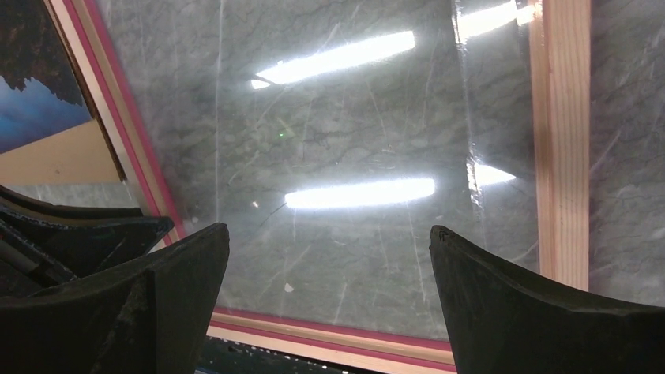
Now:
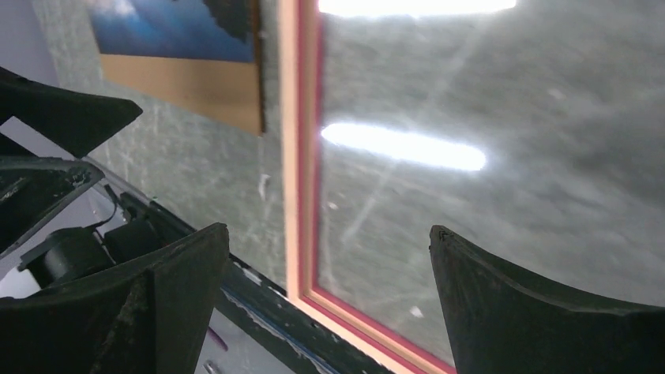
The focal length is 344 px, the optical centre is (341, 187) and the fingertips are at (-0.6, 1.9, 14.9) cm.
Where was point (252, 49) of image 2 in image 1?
[87, 107]
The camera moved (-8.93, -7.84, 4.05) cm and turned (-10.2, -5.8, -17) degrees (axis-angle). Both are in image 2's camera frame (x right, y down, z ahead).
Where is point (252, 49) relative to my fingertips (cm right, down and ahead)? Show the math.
Match in image 1: (87, 107)
Lens distortion: small
Without the rotation = (87, 107) rotated by (10.2, 5.8, 17) degrees = (163, -21)
Shift in x = 163 - 252 = -89 px
Pixels from centre = 163 - 341 = -178 px
Depth = (focal length * move right - pixels from centre * move ahead) / shift = (344 * (-8.93) - (-178) * 4.05) / (-89) = (-3071.92 - (-720.9)) / (-89) = -2351.02 / (-89) = 26.4 cm
Right of the camera = (x - centre x) * depth / focal length = (252 - 341) * 26.4 / 344 = -6.8 cm
Down from the camera = (y - centre y) * depth / focal length = (49 - 187) * 26.4 / 344 = -10.6 cm
From the fingertips = (right, down, depth) - fingertips = (-6.8, -10.6, 26.4) - (-0.6, 1.9, 14.9) = (-6.2, -12.5, 11.5) cm
Would the fingertips close on that exact spot? no
